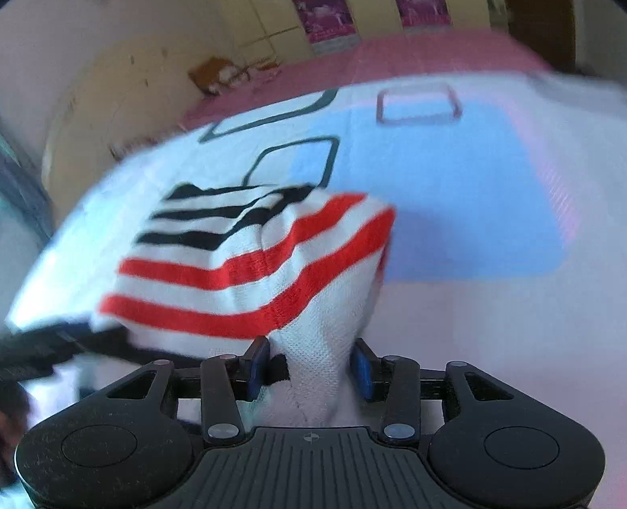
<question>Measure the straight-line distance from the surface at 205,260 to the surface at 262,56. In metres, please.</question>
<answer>2.549 m</answer>
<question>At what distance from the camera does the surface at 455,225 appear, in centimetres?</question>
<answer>18.8 cm</answer>
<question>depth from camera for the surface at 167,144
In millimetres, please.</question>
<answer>520 mm</answer>
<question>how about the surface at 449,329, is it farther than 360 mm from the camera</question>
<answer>no</answer>
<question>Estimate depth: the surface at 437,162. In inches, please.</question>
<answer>9.2 in</answer>
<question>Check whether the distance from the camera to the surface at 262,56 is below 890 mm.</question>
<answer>no</answer>
